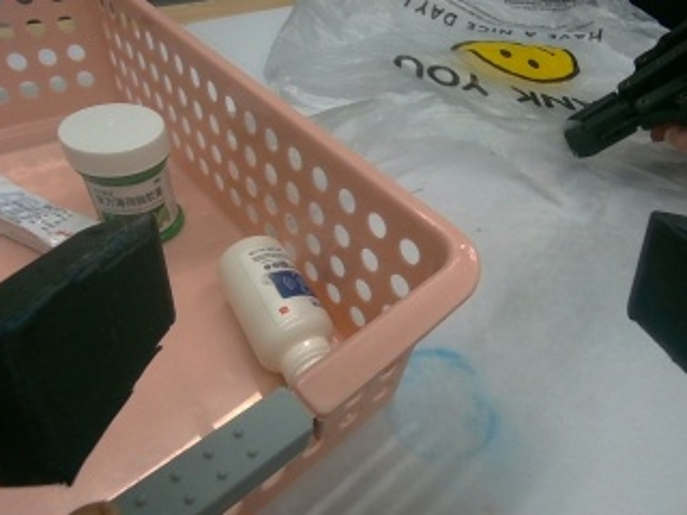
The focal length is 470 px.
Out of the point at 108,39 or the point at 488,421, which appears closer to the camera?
the point at 488,421

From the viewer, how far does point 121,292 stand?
0.243 feet

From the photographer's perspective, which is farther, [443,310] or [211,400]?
[211,400]

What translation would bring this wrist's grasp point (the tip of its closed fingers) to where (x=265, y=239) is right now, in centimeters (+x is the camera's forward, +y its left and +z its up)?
(8.9, 4.5, 0.3)

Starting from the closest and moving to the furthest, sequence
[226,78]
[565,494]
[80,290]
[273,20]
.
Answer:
[80,290] < [565,494] < [226,78] < [273,20]

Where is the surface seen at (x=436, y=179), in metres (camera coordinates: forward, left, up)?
(0.288, -0.059, 0.049)

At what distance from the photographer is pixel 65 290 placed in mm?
63

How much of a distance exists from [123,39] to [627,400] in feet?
1.008

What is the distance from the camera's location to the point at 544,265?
0.243 meters

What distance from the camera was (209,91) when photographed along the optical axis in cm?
20.7

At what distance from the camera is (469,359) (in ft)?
0.657

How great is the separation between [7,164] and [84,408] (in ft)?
0.840

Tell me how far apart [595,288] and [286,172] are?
0.555 feet

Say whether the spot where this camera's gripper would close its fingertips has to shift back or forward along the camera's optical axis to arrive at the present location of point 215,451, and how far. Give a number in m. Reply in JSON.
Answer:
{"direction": "back", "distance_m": 0.023}

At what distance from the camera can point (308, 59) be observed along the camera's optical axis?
379mm

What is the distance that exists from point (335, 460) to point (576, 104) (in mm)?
345

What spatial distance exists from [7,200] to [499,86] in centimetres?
33.8

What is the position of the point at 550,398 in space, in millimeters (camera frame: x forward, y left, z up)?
(189, -87, -59)

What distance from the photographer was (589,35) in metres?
0.478

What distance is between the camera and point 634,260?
0.250 m

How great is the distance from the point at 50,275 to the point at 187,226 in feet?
0.589

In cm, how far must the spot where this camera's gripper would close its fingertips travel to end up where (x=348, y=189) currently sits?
5.4

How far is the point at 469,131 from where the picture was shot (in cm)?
32.4

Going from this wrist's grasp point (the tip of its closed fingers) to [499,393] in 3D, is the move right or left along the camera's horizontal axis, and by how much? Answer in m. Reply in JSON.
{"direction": "right", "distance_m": 0.052}

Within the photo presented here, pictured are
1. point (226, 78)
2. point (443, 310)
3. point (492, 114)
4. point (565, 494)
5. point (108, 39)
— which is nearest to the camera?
point (443, 310)

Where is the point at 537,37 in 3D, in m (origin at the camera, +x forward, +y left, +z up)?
(0.460, -0.199, 0.225)

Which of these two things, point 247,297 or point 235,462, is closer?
point 235,462
